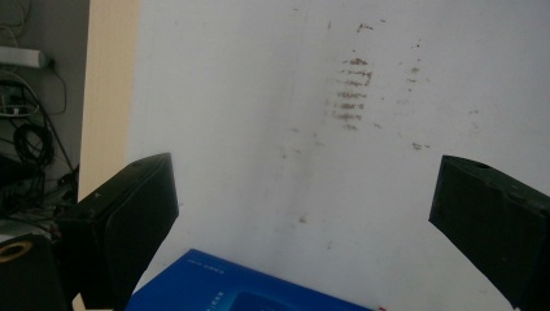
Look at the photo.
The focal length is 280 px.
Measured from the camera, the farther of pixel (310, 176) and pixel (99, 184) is pixel (99, 184).
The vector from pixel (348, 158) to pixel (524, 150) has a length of 6.3 in.
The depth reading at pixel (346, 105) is 11.5 in.
